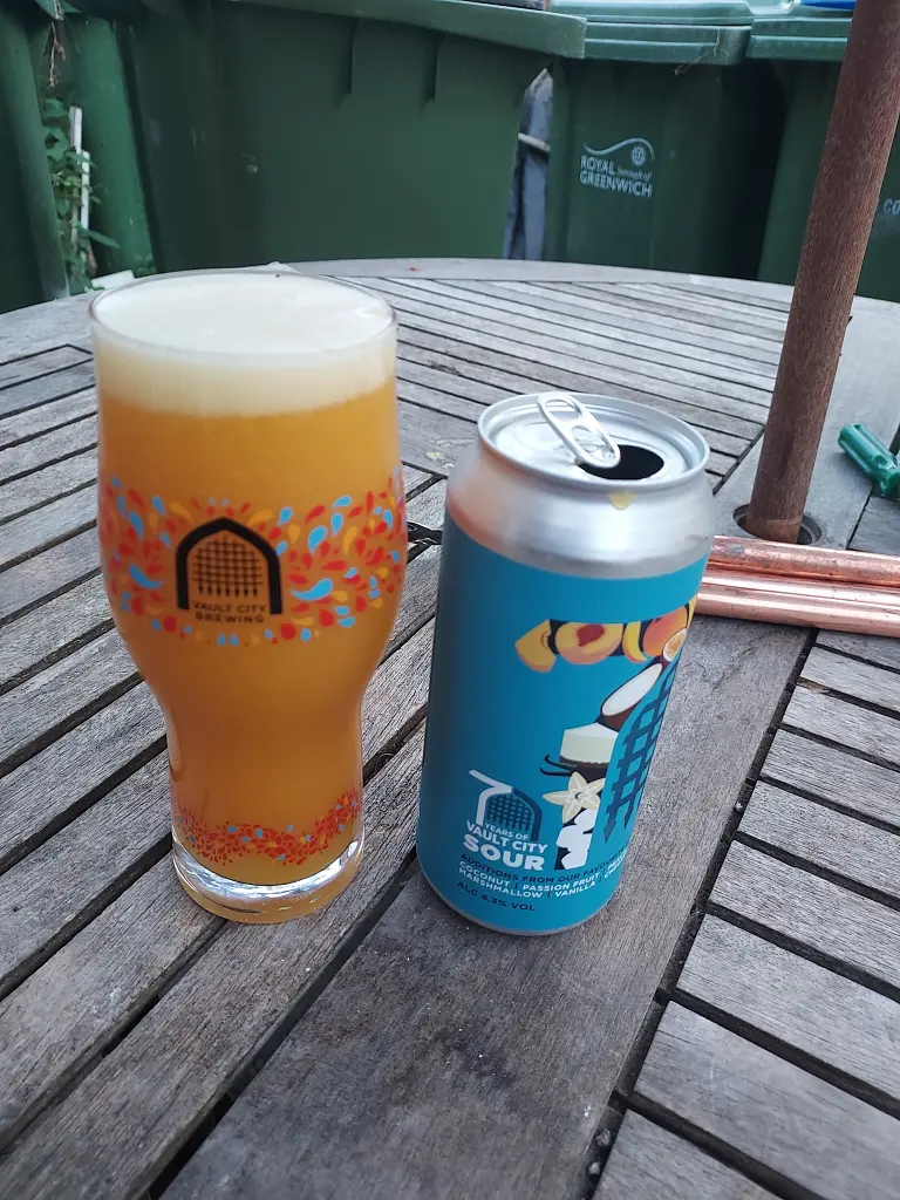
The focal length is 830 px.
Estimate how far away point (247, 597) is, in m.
0.19
